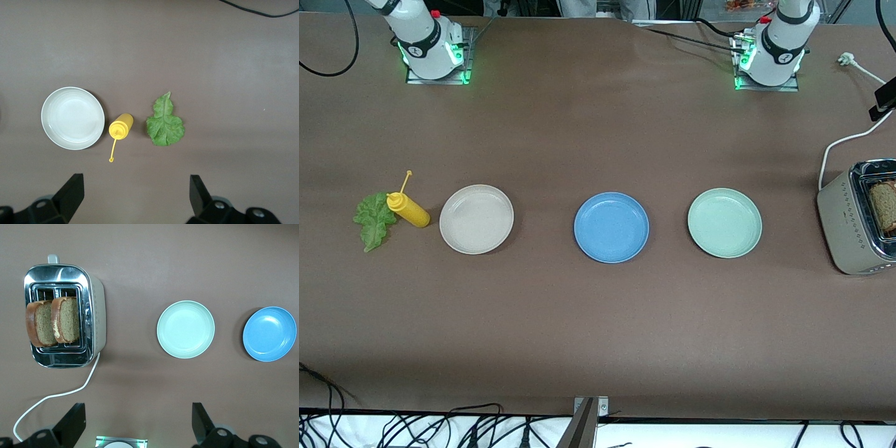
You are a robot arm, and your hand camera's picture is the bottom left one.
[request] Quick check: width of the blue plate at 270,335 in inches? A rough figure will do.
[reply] 8 inches
